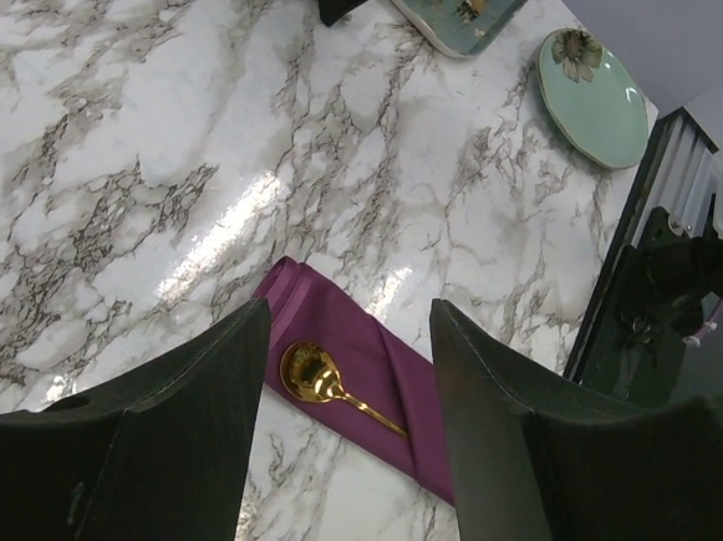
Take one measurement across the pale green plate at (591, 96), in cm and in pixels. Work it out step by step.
Real span ≈ 19.5 cm
Opposite edges: (550, 36), (636, 163)
Span in pixels = √((636 - 550)² + (163 - 36)²) = 153 px
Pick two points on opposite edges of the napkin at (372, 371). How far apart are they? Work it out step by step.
Real span ≈ 8.6 cm
Opposite edges: (328, 427), (398, 340)
Span in pixels = √((398 - 328)² + (427 - 340)²) = 112 px
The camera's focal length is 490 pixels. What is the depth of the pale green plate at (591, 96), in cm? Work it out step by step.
Distance from the camera = focal length · real span / span in pixels = 490 · 19.5 / 153 = 62.5 cm
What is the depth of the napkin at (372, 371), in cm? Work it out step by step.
Distance from the camera = focal length · real span / span in pixels = 490 · 8.6 / 112 = 37.6 cm
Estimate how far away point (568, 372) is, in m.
0.495
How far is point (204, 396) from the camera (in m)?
0.092
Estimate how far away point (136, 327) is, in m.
0.325
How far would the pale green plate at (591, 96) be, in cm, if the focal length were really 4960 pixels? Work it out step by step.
Distance from the camera = focal length · real span / span in pixels = 4960 · 19.5 / 153 = 632.2 cm
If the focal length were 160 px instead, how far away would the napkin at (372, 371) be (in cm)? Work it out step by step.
Distance from the camera = focal length · real span / span in pixels = 160 · 8.6 / 112 = 12.3 cm
